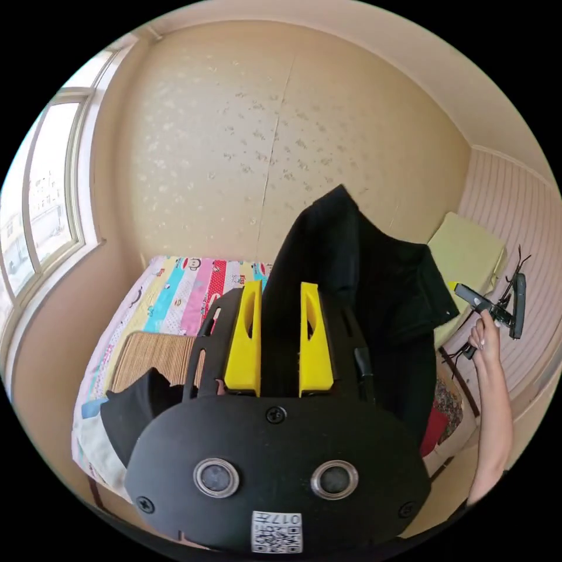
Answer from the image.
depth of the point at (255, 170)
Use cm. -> 104.2 centimetres
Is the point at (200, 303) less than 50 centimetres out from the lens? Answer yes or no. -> no
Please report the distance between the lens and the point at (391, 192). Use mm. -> 1238 millimetres
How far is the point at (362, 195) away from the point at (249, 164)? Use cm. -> 98.7 centimetres
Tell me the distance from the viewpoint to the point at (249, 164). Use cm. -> 100.8 centimetres
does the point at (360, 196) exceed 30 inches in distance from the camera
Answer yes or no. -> yes
